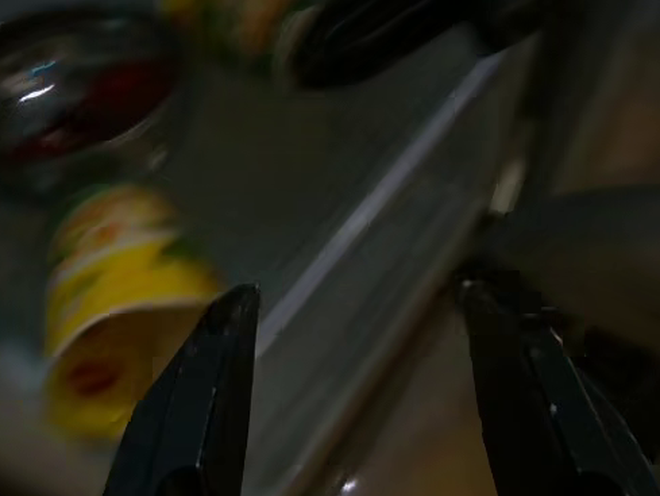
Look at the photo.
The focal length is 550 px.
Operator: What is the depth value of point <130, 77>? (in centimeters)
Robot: It's roughly 35.5 centimeters from the lens.
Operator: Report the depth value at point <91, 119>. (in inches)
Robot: It's roughly 13.5 inches from the lens.
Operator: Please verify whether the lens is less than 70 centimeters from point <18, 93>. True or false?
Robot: True
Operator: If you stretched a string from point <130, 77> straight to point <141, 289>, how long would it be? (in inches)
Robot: Straight line: 7.9 inches.
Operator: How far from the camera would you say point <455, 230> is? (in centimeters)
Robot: It's roughly 62.9 centimeters from the lens.
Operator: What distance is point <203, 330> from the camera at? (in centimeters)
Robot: Depth: 8.9 centimeters.
